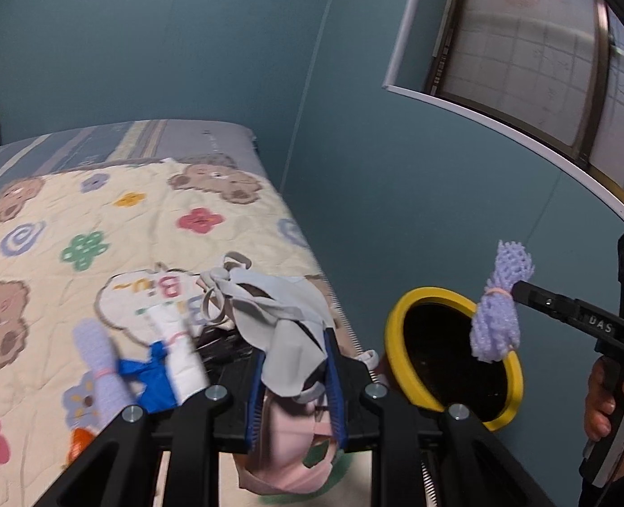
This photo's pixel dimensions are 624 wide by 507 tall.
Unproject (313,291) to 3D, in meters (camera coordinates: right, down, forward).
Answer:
(0.001, 0.018, 0.132)

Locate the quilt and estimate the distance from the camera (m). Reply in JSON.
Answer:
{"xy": [82, 218], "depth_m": 0.404}

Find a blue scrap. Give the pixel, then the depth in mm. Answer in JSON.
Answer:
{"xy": [156, 387], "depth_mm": 214}

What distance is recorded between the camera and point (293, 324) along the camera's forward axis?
108mm

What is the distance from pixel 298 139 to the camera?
5.225ft

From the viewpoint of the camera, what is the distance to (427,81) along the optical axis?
0.83 m

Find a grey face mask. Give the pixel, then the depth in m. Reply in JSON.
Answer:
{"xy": [289, 330], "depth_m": 0.105}

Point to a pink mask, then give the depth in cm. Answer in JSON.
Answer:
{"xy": [289, 451], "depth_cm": 8.4}

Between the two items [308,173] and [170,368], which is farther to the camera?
[308,173]

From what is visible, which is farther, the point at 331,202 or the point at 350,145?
the point at 331,202

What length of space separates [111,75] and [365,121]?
1410mm

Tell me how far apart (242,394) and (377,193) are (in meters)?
0.91

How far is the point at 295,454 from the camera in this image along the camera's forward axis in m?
0.09

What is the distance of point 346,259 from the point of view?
43.39 inches

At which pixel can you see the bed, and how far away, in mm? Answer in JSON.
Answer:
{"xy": [222, 142], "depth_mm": 1052}

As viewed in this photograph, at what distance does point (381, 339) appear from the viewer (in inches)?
34.61

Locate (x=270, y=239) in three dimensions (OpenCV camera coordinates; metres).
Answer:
(-0.074, -0.026, 0.491)

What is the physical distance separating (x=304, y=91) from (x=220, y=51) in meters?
0.56

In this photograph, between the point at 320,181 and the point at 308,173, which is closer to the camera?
the point at 320,181

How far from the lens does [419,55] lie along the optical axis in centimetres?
76.6

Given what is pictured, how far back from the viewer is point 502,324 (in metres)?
0.17

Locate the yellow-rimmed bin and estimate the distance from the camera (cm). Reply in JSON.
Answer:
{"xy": [401, 321], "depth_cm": 37.4}

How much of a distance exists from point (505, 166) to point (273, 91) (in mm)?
1388
